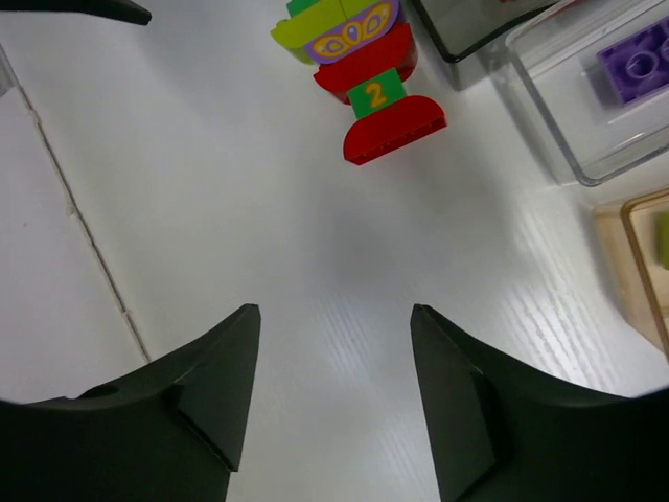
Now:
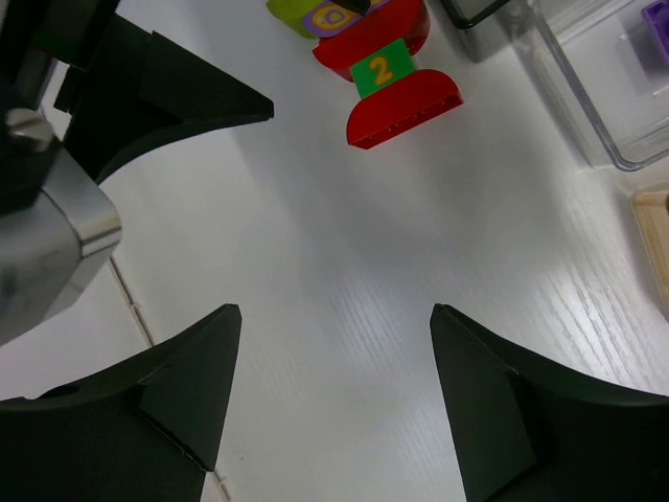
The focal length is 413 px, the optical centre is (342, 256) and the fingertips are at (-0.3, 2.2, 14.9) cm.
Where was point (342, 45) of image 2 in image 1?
[341, 71]
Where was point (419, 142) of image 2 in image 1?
[408, 160]
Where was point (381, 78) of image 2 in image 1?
[375, 102]
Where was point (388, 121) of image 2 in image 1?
[380, 140]
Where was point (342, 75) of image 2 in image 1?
[339, 98]
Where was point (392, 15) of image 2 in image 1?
[386, 46]
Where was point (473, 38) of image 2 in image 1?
[456, 70]
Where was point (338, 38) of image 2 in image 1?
[337, 64]
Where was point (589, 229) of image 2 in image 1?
[557, 239]
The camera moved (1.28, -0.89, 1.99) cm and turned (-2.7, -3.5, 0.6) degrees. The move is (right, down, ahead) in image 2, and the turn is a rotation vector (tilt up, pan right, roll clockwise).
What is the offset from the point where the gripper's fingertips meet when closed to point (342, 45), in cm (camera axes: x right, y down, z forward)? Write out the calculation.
Match in image 1: (341, 71)
Lens distortion: small
With the camera's turn undone = (341, 71) rotated by (2.7, 3.5, -0.6) degrees = (364, 47)
Disparity in x = 364 - 342 = 22 px
Pixels from centre = 364 - 342 = 22 px
Depth = (focal length * move right - pixels from centre * move ahead) / disparity = (413 * 1.28 - 22 * 1.99) / 22 = (528.64 - 43.78) / 22 = 484.86 / 22 = 22.0 cm
Right of the camera = (x - centre x) * depth / focal length = (342 - 342) * 22.0 / 413 = 0.0 cm
Down from the camera = (y - centre y) * depth / focal length = (45 - 256) * 22.0 / 413 = -11.2 cm
From the fingertips = (right, down, depth) - fingertips = (0.0, -11.2, 22.0) - (-0.3, 2.2, 14.9) = (0.3, -13.4, 7.1) cm
Is that point where the fingertips would close? no
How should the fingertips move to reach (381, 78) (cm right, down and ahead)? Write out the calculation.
Match in image 1: (375, 102)
Lens distortion: small
With the camera's turn undone = (375, 102) rotated by (2.7, 3.5, -0.6) degrees = (400, 78)
Disparity in x = 400 - 381 = 19 px
Pixels from centre = 400 - 342 = 58 px
Depth = (focal length * move right - pixels from centre * move ahead) / disparity = (413 * 1.28 - 58 * 1.99) / 19 = (528.64 - 115.42) / 19 = 413.22 / 19 = 21.7 cm
Right of the camera = (x - centre x) * depth / focal length = (381 - 342) * 21.7 / 413 = 2.0 cm
Down from the camera = (y - centre y) * depth / focal length = (78 - 256) * 21.7 / 413 = -9.4 cm
From the fingertips = (right, down, depth) - fingertips = (2.0, -9.4, 21.7) - (-0.3, 2.2, 14.9) = (2.3, -11.6, 6.8) cm
Is that point where the fingertips would close? no
